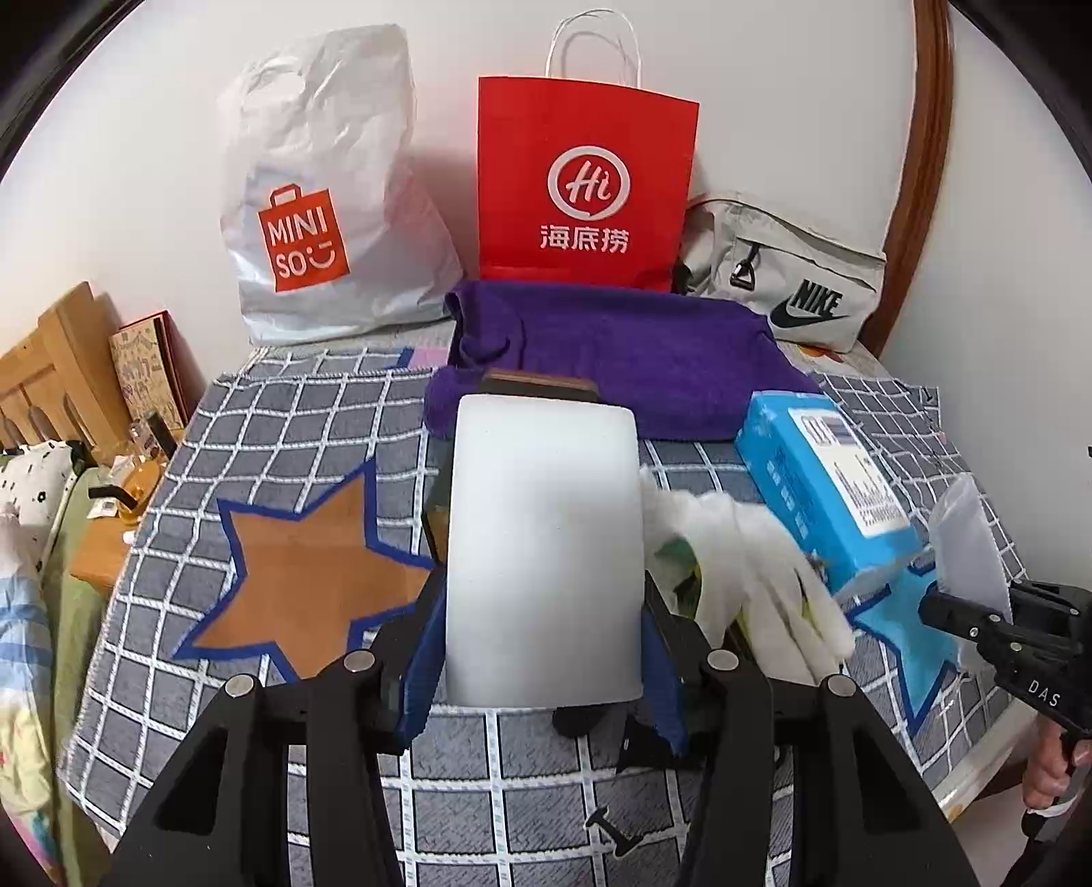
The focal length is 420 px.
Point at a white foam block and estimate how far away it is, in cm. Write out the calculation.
Position in the image: (544, 537)
Endpoints: (448, 550), (643, 552)
Span in the image = sqrt((643 - 448)^2 + (552 - 550)^2) = 195 px
Physical span ≈ 4.9 cm
Depth = focal length * physical span / span in the image = 420 * 4.9 / 195 = 10.6 cm
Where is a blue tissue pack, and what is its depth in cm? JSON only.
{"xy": [809, 463], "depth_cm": 23.6}
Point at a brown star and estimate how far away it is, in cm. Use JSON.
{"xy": [316, 574], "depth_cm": 22.2}
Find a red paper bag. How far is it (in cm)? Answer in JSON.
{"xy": [581, 168], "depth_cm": 34.1}
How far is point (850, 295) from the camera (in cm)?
42.5
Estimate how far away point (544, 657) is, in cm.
9.4
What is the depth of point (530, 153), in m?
0.328
